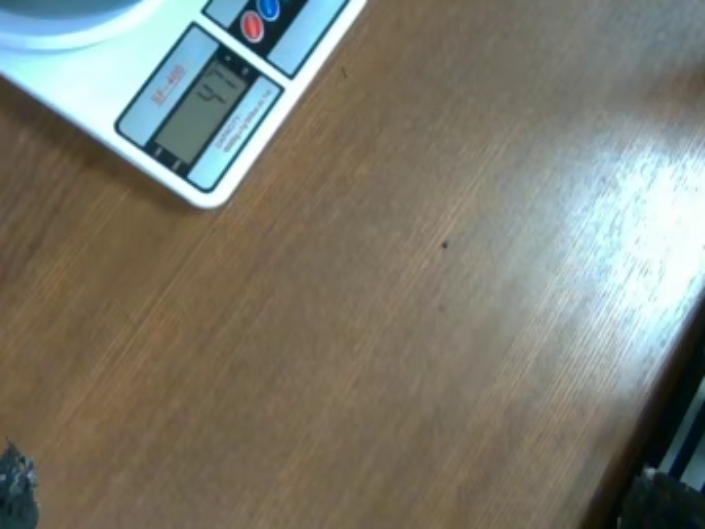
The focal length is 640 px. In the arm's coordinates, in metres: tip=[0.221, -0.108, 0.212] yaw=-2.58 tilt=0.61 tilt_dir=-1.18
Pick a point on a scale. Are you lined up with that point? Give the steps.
Scale: at (178, 73)
Going straight down, the gripper lands at: (283, 406)
Error right in the picture ≈ -0.056 m
Error up in the picture ≈ 0.161 m
Picture right, in the arm's axes = (cos(yaw), sin(yaw)) = (cos(-2.58), sin(-2.58)) = (-0.846, -0.533)
Picture up, in the arm's axes = (-sin(yaw), cos(yaw)) = (0.533, -0.846)
Move = error right × picture right + error up × picture up = -0.056 × (-0.846, -0.533) + 0.161 × (0.533, -0.846) = (0.133, -0.106) m
Goal = tip + move = (0.221, -0.108) + (0.133, -0.106) = (0.354, -0.214) m
Length of the move = √(0.133² + (-0.106)²) = 0.170 m
Lined up (within 0.02 m)? 0.170 ≥ 0.02, so no
